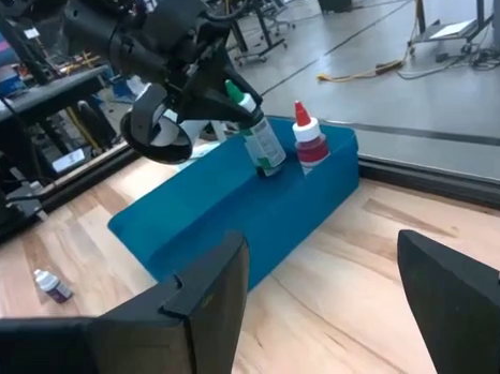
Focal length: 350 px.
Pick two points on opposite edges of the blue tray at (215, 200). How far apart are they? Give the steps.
True span ≈ 28.3 cm
Edges: (151, 273), (354, 137)
Apparent span = √((354 − 151)² + (273 − 137)²) = 244 px
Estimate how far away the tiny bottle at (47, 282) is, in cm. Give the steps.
True span ≈ 4.9 cm
Edges: (34, 271), (68, 298)
Apparent span = √((68 − 34)² + (298 − 271)²) = 43 px
Distance from the camera = focal length × true span / apparent span = 350 × 4.9 / 43 = 39.9 cm
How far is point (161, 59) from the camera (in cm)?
34.7
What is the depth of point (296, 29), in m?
4.770
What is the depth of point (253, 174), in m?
0.514
